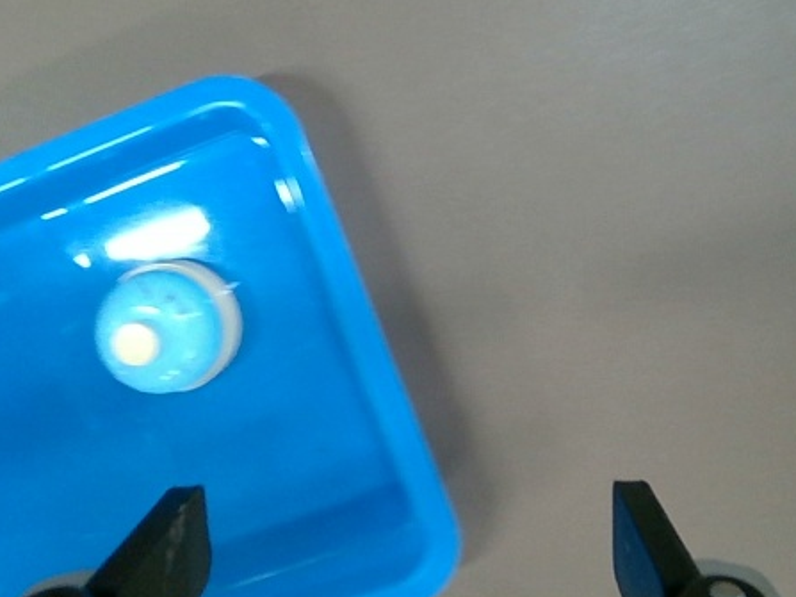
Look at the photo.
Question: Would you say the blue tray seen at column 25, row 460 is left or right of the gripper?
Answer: Left.

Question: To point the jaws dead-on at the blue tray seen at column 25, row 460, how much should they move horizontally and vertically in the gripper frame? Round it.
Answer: 21 centimeters to the left, 8 centimeters down.

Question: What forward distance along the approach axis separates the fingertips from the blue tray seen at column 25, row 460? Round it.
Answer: About 19 centimeters.

